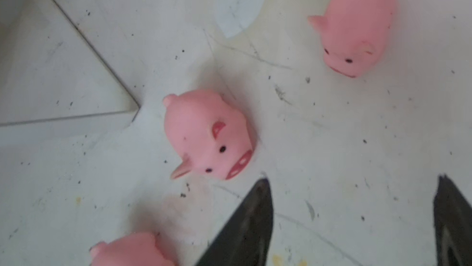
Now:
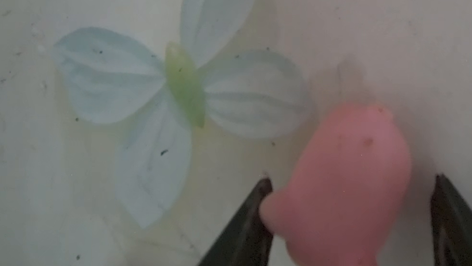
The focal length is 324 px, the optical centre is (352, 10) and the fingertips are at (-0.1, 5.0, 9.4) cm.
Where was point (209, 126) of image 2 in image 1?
out of view
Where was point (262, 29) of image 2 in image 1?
out of view
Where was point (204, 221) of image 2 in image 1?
[266, 38]
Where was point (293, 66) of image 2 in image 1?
out of view
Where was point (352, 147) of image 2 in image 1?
out of view
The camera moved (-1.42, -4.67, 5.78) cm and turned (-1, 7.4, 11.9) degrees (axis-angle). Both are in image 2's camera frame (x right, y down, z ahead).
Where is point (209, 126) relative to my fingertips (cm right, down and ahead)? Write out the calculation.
Same point in image 1: out of view, so can't triangulate
Depth: about 11.9 cm
Right of the camera: about -5.2 cm
Down from the camera: about 3.9 cm
Offset = (right, down, depth) - fingertips = (-5.2, 3.9, 11.9) - (-0.1, 5.0, 9.4) = (-5.1, -1.1, 2.5) cm
Between the fingers? no
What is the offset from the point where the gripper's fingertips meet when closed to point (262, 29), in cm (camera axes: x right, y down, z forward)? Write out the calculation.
Same point in image 1: out of view, so can't triangulate
Depth: about 11.8 cm
Right of the camera = (x - centre x) * depth / focal length = (262 - 352) * 11.8 / 324 = -3.3 cm
Down from the camera = (y - centre y) * depth / focal length = (29 - 10) * 11.8 / 324 = 0.7 cm
Offset = (right, down, depth) - fingertips = (-3.3, 0.7, 11.8) - (-0.1, 5.0, 9.4) = (-3.2, -4.3, 2.4) cm
Between the fingers? no
